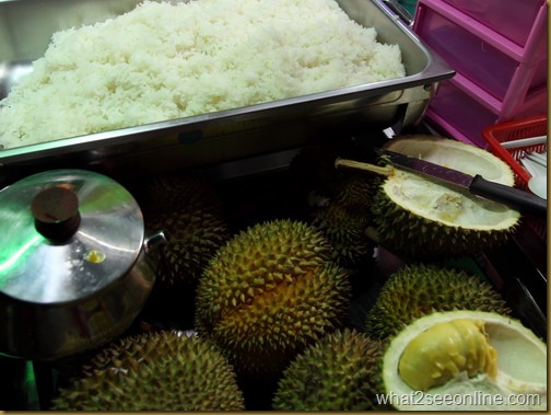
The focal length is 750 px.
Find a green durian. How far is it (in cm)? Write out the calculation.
Location: (271, 295)
Edges: (220, 347), (326, 240)
Span in pixels = sqrt((326 - 220)^2 + (347 - 240)^2) = 151 px
Actual span: about 16.2 cm
Distance from the camera = focal length * actual span / span in pixels = 750 * 16.2 / 151 = 80.5 cm
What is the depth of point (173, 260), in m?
0.880
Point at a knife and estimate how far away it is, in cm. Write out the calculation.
Location: (469, 184)
Edges: (377, 151), (546, 208)
Span in pixels = sqrt((546 - 377)^2 + (208 - 151)^2) = 178 px
Actual span: about 20.1 cm
Distance from the camera = focal length * actual span / span in pixels = 750 * 20.1 / 178 = 84.7 cm
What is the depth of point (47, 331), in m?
0.723
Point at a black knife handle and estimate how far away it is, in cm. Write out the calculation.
Location: (508, 196)
Edges: (471, 182), (546, 209)
Span in pixels = sqrt((546 - 471)^2 + (209 - 182)^2) = 80 px
Actual span: about 8.8 cm
Distance from the camera = focal length * actual span / span in pixels = 750 * 8.8 / 80 = 82.5 cm
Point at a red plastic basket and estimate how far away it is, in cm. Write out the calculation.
Location: (517, 152)
Edges: (511, 120), (542, 239)
Span in pixels = sqrt((542 - 511)^2 + (239 - 120)^2) = 123 px
Actual span: about 15.7 cm
Distance from the camera = focal length * actual span / span in pixels = 750 * 15.7 / 123 = 95.7 cm
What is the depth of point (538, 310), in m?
0.843
